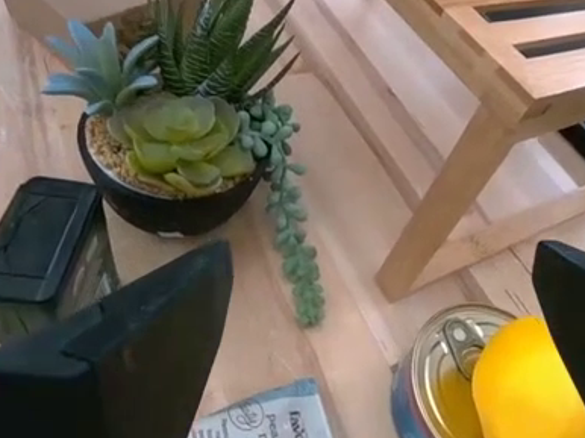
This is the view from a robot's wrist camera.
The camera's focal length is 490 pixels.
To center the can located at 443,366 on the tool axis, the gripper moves 40 mm right and 114 mm down.
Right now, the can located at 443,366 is 158 mm from the gripper tips.
